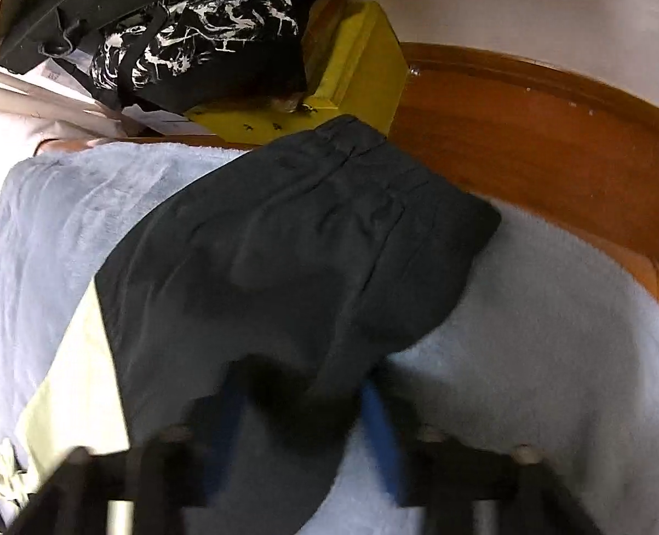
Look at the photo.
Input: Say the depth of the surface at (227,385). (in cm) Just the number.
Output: 9.8
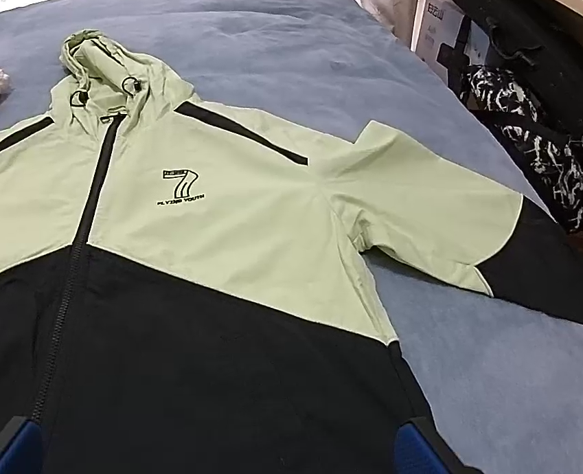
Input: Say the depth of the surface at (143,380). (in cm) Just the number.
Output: 28.4
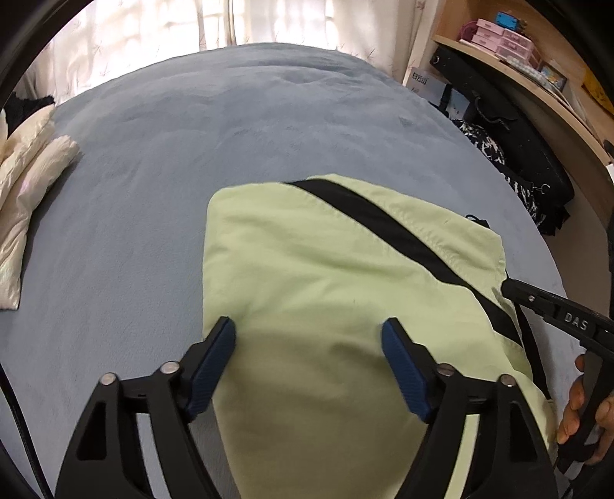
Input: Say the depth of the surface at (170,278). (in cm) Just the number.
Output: 16.7
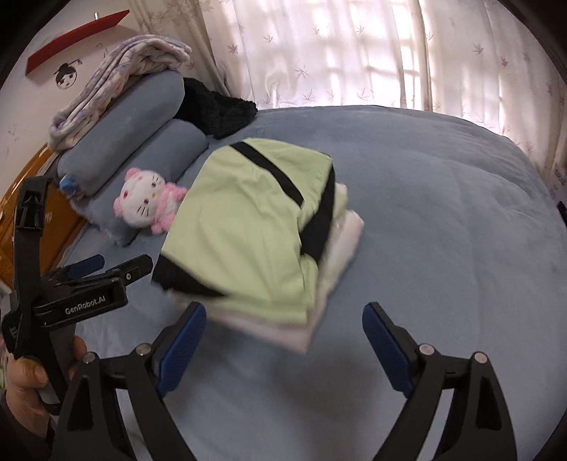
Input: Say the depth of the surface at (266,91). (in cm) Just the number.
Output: 98.7
